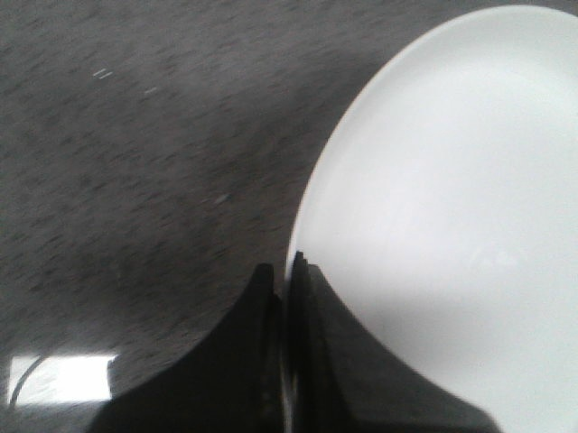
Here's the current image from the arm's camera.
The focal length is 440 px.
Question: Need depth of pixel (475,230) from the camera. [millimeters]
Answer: The camera is 170 mm from pixel (475,230).

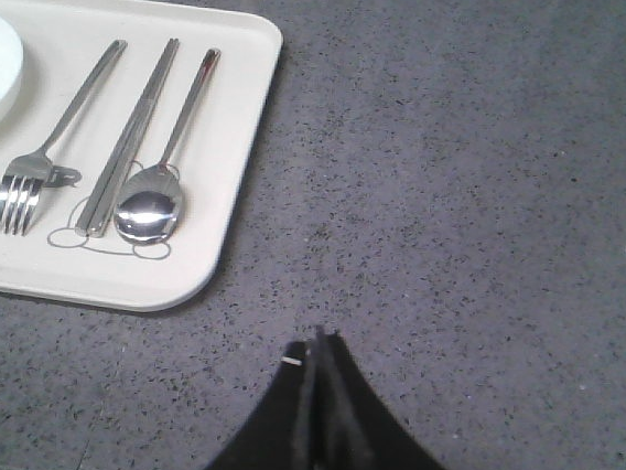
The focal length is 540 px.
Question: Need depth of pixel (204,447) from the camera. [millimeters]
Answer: The camera is 238 mm from pixel (204,447).

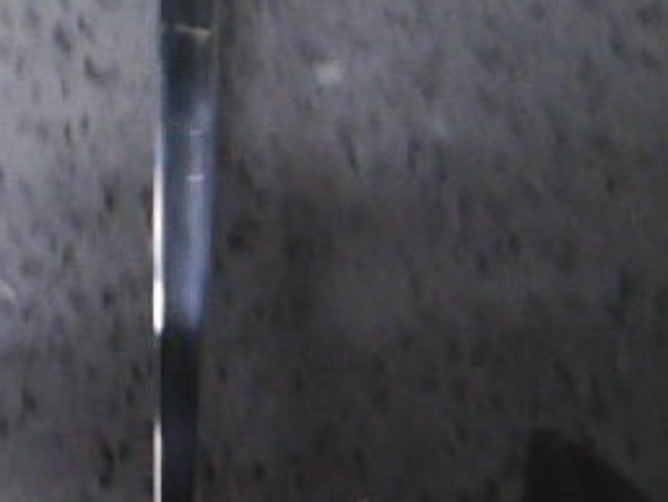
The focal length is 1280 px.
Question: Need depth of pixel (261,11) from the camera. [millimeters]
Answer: The camera is 147 mm from pixel (261,11).

